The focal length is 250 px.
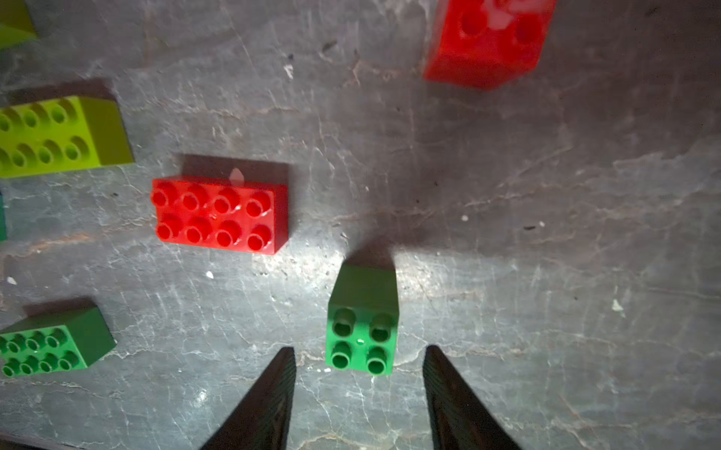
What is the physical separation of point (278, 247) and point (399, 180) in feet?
0.235

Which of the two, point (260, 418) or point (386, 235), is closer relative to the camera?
point (260, 418)

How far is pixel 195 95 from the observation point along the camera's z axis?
0.133 meters

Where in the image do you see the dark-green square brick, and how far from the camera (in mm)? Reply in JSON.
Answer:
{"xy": [360, 339], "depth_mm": 115}

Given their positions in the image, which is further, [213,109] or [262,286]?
[262,286]

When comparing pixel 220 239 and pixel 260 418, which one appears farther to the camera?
pixel 220 239

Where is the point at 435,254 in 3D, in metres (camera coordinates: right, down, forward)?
(0.044, 0.018, 0.141)

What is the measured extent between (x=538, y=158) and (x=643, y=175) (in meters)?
0.049

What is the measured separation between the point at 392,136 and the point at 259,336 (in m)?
0.145

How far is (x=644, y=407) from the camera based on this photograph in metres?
0.151

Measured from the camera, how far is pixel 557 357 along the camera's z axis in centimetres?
14.9

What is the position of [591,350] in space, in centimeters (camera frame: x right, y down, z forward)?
(13.5, 7.0, 14.6)

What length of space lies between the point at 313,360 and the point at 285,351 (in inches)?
3.51

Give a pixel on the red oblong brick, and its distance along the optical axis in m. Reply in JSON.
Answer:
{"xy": [219, 215], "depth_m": 0.123}

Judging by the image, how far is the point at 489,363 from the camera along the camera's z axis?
0.155 meters

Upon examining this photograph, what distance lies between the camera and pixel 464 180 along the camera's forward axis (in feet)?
0.424

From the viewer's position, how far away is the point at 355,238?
14.4cm

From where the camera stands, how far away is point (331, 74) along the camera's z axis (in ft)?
0.405

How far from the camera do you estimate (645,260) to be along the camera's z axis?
0.130 metres
